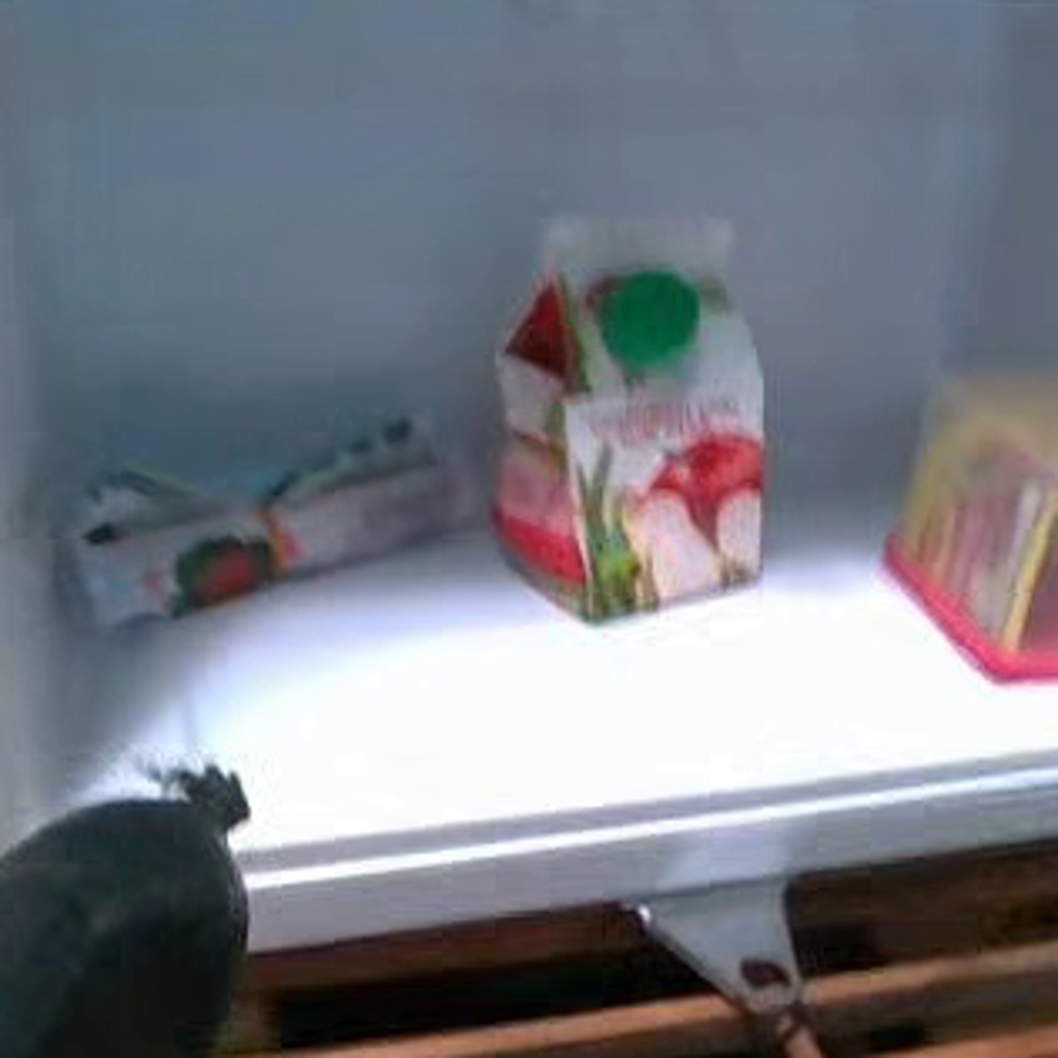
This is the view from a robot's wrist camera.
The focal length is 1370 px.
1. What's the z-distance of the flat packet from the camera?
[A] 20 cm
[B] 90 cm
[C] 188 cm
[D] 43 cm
D
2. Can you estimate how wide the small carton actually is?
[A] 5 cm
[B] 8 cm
B
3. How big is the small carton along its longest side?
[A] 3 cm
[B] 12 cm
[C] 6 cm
B
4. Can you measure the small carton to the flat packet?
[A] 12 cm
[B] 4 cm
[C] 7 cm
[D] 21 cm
A
